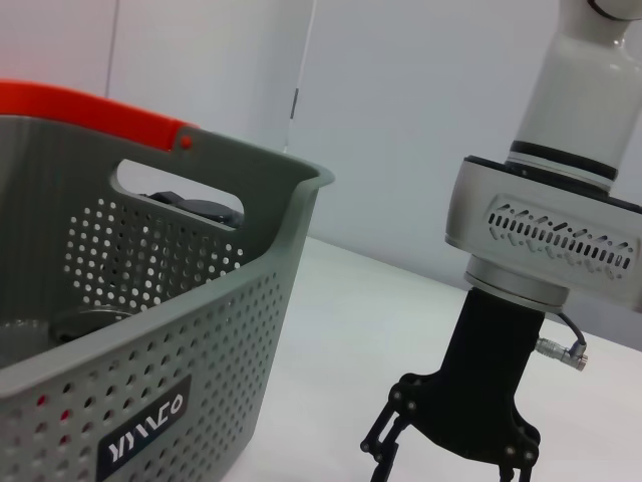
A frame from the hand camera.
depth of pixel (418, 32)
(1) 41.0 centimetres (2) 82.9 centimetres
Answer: (2)
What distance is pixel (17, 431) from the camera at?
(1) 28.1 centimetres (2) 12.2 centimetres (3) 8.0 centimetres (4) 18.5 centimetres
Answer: (4)
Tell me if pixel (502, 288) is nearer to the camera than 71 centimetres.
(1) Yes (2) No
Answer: (1)
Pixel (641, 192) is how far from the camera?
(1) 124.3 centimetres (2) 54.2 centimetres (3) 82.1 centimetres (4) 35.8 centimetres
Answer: (3)
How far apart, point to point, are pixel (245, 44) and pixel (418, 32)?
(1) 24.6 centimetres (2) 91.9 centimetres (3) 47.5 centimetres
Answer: (1)
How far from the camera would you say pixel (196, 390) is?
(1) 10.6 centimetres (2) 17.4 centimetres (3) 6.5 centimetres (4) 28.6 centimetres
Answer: (4)
